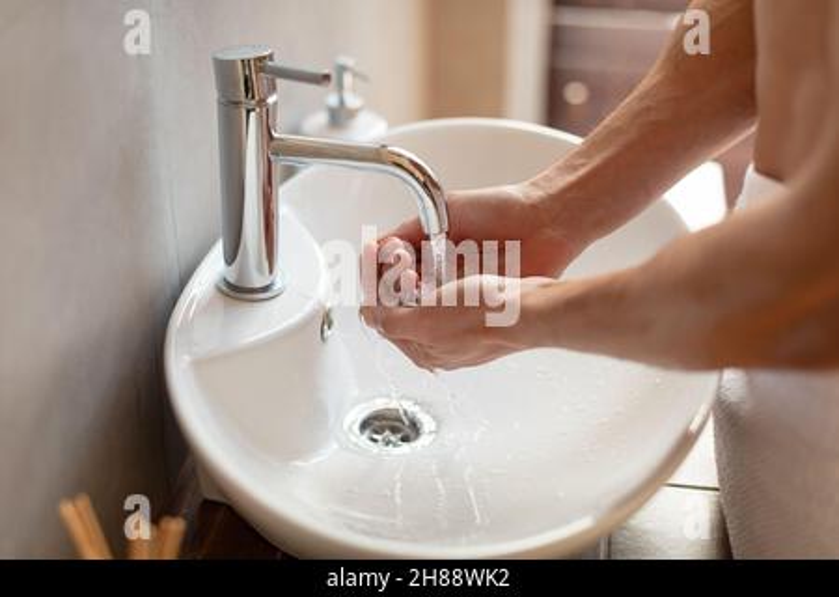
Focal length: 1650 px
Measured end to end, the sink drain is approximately 0.07 m.
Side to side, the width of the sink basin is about 0.38 m.
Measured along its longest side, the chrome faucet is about 0.19 m.
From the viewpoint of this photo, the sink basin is 1.25 m away.
